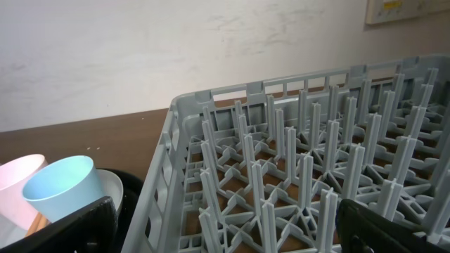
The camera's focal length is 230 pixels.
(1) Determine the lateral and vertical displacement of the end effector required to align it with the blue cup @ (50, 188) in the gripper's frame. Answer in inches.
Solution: It's 9 in left and 5 in down in the gripper's frame.
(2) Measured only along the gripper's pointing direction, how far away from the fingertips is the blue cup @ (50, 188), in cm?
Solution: Something like 16 cm.
